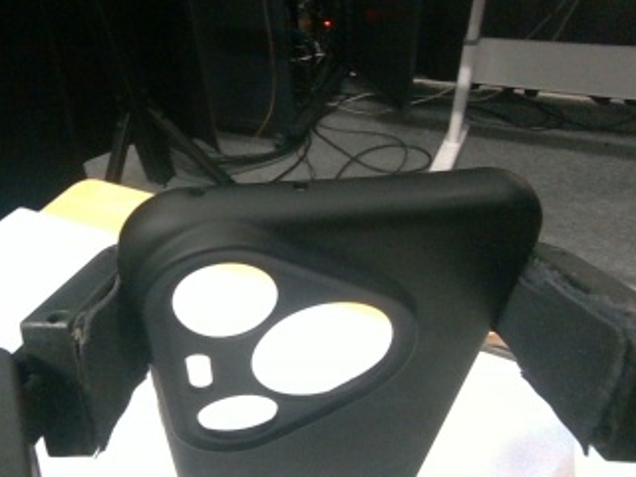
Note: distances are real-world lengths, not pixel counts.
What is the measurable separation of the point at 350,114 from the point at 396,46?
403 millimetres

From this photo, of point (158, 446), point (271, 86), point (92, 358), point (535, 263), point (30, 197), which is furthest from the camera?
point (271, 86)

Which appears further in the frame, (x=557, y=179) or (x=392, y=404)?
(x=557, y=179)

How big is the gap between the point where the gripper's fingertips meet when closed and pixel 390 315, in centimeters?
3.2

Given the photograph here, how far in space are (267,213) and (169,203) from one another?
1.7cm

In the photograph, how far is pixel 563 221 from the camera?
137.0 centimetres

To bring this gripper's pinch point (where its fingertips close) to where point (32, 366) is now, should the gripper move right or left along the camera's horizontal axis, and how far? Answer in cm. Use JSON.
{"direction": "left", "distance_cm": 4.4}

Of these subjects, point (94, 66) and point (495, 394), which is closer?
point (495, 394)

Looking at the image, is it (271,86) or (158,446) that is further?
(271,86)

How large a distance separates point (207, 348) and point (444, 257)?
48 millimetres

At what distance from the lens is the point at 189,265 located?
0.230 feet

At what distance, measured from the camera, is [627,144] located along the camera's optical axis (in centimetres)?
163.7

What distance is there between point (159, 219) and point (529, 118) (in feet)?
6.536

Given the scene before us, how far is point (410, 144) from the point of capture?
1.708 m

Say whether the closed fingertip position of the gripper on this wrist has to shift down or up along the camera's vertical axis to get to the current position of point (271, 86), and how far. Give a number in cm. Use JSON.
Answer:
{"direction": "up", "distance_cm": 52.0}

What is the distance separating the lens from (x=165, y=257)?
0.230ft

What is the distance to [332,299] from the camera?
0.263 ft

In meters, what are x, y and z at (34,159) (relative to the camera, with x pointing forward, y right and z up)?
(1.203, -0.834, 0.232)

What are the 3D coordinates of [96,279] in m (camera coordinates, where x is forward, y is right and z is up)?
(0.075, -0.040, -0.007)

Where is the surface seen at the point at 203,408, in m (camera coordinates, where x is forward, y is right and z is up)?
(0.089, -0.024, -0.036)

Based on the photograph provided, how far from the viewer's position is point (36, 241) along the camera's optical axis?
0.451 metres

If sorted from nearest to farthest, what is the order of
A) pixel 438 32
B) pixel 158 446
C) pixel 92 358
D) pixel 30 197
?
pixel 92 358 < pixel 158 446 < pixel 30 197 < pixel 438 32

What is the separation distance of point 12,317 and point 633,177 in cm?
175.0

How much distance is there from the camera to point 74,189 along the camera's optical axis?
54.8 centimetres

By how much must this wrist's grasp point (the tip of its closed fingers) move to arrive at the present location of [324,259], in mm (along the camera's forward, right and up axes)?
(-36, 1, 3)

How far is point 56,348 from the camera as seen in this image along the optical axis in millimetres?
62

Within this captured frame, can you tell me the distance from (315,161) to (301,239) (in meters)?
1.610
